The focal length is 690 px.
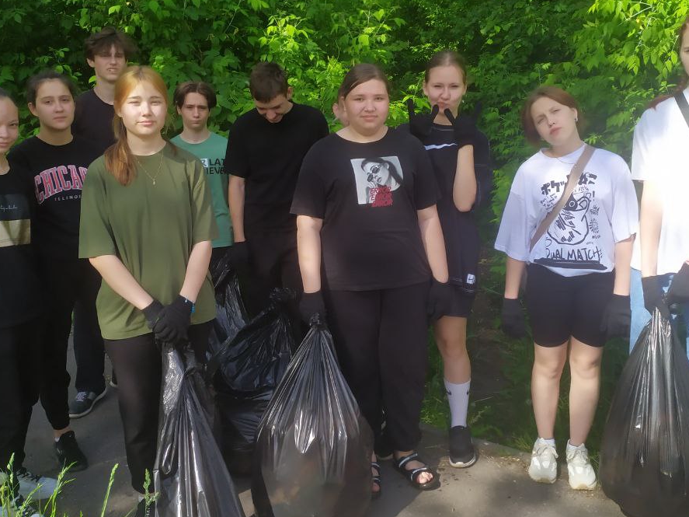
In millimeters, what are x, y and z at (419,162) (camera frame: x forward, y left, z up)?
(2739, -299, 388)

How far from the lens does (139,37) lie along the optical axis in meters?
5.42

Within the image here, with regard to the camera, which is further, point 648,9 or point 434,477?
point 648,9

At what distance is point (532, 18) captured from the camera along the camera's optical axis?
6656 millimetres

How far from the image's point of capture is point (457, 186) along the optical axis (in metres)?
2.92

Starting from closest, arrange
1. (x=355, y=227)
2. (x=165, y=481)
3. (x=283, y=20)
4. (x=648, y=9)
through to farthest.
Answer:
1. (x=165, y=481)
2. (x=355, y=227)
3. (x=648, y=9)
4. (x=283, y=20)

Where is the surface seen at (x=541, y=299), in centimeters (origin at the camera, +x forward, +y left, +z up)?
(282, -80, -16)

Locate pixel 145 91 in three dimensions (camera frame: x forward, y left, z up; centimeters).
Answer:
(238, 70, 59)

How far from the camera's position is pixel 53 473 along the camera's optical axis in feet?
10.4

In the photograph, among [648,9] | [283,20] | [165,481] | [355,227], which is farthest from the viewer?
[283,20]

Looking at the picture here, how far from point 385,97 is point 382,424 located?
60.1 inches

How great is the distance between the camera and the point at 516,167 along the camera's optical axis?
448 cm

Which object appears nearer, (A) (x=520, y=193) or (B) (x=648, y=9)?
(A) (x=520, y=193)

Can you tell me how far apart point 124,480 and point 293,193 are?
1.53 m

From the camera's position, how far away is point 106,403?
3.83m

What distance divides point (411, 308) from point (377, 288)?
18 cm

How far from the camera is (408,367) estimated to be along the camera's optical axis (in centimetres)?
286

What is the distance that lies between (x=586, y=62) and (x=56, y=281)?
3174 millimetres

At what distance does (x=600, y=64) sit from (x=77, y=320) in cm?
342

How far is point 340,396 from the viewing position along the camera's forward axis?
252cm

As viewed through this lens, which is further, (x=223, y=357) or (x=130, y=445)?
(x=223, y=357)

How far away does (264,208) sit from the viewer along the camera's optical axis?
11.2 feet

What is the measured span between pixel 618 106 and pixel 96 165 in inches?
120
